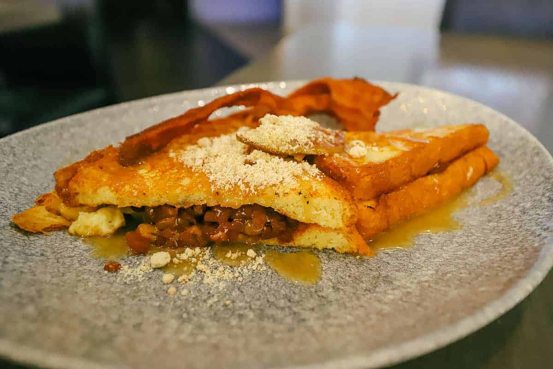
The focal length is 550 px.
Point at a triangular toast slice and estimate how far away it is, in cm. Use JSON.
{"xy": [207, 197], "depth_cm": 20.3}
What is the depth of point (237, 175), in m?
0.204
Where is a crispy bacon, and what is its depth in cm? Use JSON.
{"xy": [264, 102], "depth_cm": 25.4}
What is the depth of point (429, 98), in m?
0.297
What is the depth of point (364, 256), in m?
0.201
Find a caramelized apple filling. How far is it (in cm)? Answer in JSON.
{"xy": [208, 226], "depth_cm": 20.8}
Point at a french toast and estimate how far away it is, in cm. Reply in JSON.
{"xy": [265, 174], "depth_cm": 20.3}
